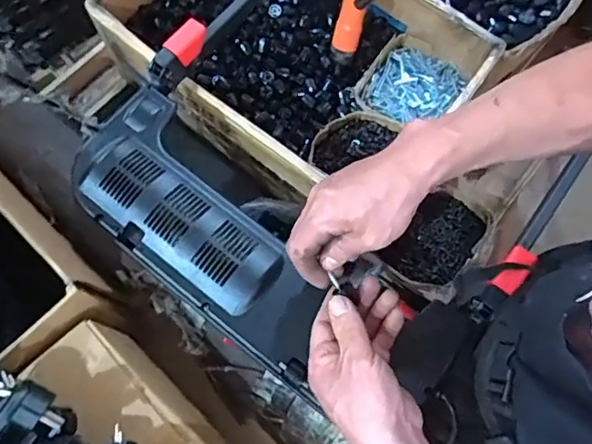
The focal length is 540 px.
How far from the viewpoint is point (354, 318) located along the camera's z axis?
1.633 ft

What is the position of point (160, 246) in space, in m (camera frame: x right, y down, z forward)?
(-0.148, 0.026, 0.603)

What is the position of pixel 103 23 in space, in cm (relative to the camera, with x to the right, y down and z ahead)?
(-27.5, -28.4, 77.1)

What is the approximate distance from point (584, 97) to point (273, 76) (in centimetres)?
51.9

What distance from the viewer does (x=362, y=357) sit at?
18.46 inches

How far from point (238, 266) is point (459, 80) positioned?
0.489 m

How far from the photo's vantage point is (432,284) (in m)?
0.773

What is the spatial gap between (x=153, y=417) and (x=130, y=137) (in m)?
0.314

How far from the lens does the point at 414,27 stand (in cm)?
85.2

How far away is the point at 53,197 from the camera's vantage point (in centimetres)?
69.0

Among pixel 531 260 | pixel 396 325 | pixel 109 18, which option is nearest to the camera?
pixel 396 325

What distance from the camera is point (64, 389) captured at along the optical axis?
1.799 feet

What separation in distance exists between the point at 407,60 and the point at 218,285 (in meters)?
0.517

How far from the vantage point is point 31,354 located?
0.536 metres

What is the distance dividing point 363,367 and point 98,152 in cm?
39.8

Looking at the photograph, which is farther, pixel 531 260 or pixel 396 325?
pixel 531 260

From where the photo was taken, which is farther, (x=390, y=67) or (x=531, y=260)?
(x=390, y=67)

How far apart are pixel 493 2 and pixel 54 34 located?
4.490 feet

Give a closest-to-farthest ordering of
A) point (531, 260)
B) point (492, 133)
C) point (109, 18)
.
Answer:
point (492, 133)
point (531, 260)
point (109, 18)

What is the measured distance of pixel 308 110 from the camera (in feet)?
2.765

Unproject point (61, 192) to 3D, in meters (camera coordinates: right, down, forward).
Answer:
(-0.294, -0.038, 0.689)

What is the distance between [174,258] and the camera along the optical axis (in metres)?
0.600

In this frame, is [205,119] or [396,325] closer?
[396,325]
